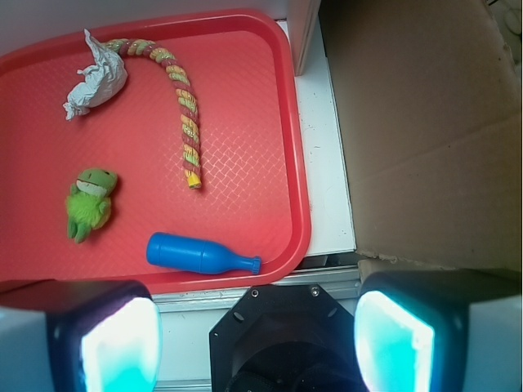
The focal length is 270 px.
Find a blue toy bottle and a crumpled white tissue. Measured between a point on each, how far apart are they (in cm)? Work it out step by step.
Blue toy bottle: pixel (200, 256), depth ~ 26.0 cm
Crumpled white tissue: pixel (96, 82), depth ~ 26.9 cm
Difference across the image ~ 20.9 cm
Depth difference = 26.9 - 26.0 = 0.9 cm
Total distance = sqrt(difference across the image**2 + depth difference**2) = sqrt(20.9**2 + 0.9**2) = 20.9 cm
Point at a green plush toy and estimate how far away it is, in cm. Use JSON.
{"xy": [91, 203], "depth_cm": 26.0}
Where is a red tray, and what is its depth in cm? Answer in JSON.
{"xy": [254, 98], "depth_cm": 29.6}
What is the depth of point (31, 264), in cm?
28.7
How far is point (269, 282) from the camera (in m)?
0.274
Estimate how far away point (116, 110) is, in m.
0.299
